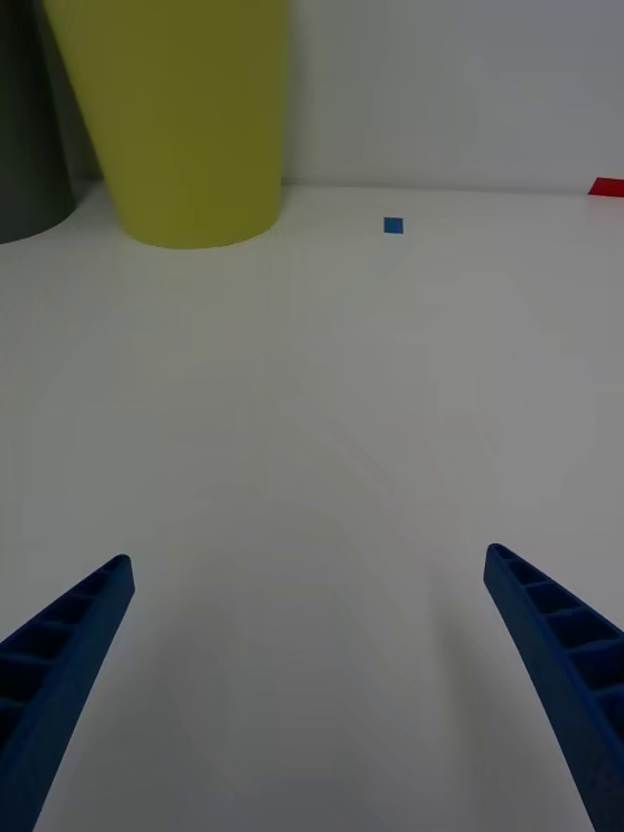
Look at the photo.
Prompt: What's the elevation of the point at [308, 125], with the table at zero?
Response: about 0.062 m

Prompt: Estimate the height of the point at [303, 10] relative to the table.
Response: about 0.158 m

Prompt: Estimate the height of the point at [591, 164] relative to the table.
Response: about 0.031 m

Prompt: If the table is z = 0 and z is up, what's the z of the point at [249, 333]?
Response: about 0.000 m

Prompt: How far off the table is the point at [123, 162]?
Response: about 0.072 m

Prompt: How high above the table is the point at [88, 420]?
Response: about 0.000 m

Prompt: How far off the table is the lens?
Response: about 0.198 m

